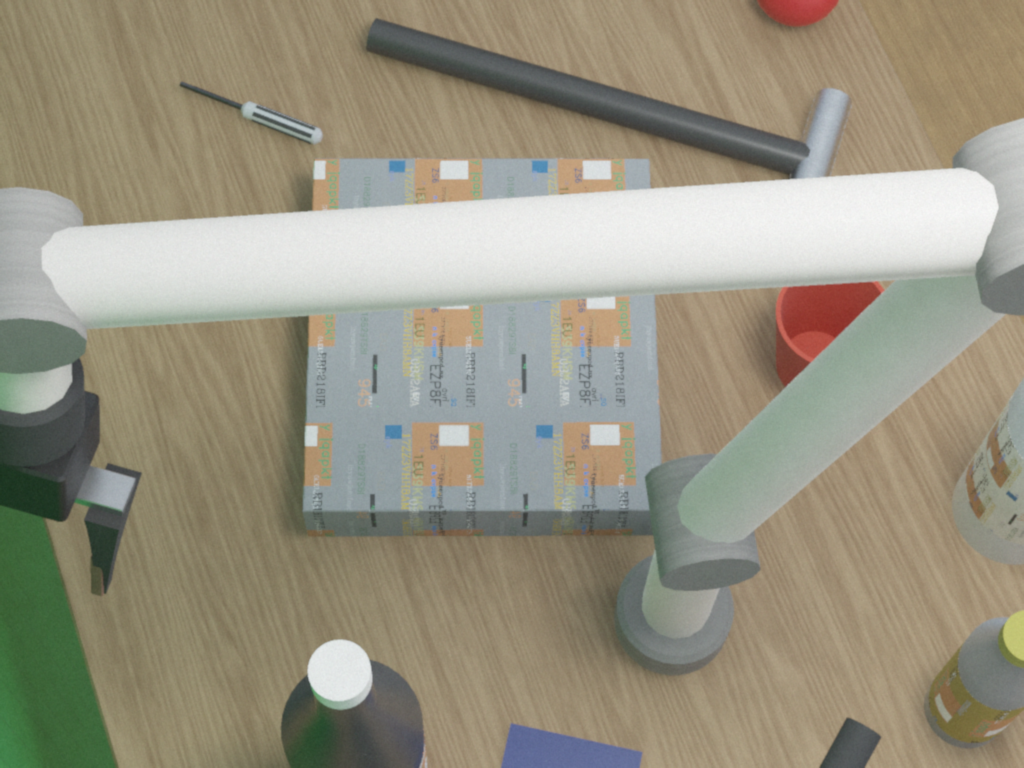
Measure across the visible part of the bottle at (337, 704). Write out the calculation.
True size ≈ 7.1 cm
Edge pixels: (285, 704), (419, 704)
Size in pixels = 419 − 285 = 134 px
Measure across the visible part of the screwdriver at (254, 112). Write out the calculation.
True size ≈ 11.1 cm
Edge pixels: (180, 83), (321, 138)
Size in pixels = √((321 − 180)² + (138 − 83)²) = 151 px
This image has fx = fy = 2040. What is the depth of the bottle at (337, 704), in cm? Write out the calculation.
Distance from the camera = focal length × true size / size in pixels = 2040 × 7.1 / 134 = 108.1 cm
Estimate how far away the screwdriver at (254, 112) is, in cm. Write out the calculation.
Distance from the camera = focal length × true size / size in pixels = 2040 × 11.1 / 151 = 150.0 cm
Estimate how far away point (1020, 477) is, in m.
1.210
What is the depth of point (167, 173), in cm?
142.6
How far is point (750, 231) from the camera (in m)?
0.811
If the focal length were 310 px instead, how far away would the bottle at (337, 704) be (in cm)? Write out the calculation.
Distance from the camera = focal length × true size / size in pixels = 310 × 7.1 / 134 = 16.4 cm
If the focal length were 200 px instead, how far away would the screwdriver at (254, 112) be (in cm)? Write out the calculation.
Distance from the camera = focal length × true size / size in pixels = 200 × 11.1 / 151 = 14.7 cm
